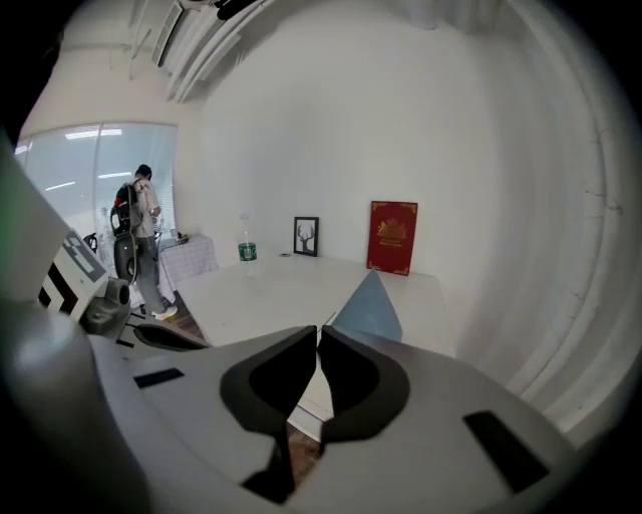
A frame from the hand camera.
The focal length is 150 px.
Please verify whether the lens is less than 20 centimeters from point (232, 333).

No.

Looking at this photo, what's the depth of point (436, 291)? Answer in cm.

40.3 centimeters.

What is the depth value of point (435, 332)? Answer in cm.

24.8 centimeters.

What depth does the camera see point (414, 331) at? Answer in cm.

26.0 centimeters.

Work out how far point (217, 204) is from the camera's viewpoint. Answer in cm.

130.1 centimeters.

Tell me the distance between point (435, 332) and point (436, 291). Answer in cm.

20.7 centimeters.

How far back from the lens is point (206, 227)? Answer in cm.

159.2 centimeters.

